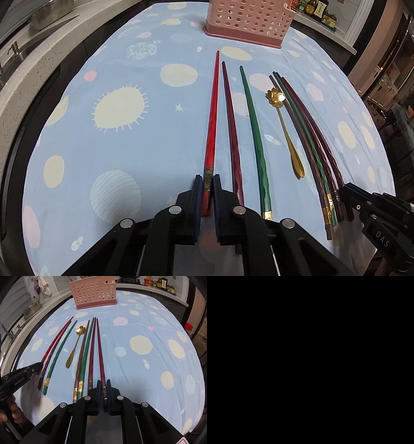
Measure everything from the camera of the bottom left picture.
> depth from camera for the maroon chopstick at pixel 100,353
15.5 centimetres
> Which of these two is further from the camera: point 90,391, point 60,304?
point 60,304
> Which is nearer to us in this shot, point 148,334 or point 143,369?
point 143,369
